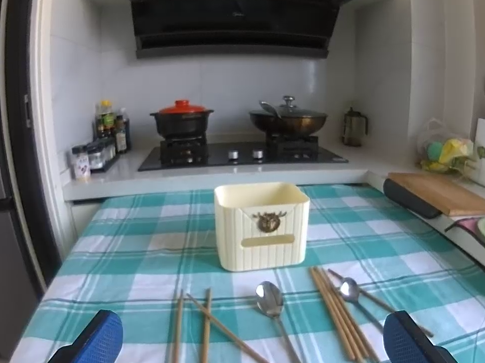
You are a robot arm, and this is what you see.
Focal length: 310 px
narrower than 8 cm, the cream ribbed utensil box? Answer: No.
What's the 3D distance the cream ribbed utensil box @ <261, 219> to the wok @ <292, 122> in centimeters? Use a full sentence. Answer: The actual distance between the cream ribbed utensil box @ <261, 219> and the wok @ <292, 122> is close to 67.2 cm.
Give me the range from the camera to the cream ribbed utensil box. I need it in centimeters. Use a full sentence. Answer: The distance between the lens and the cream ribbed utensil box is 51.2 cm.
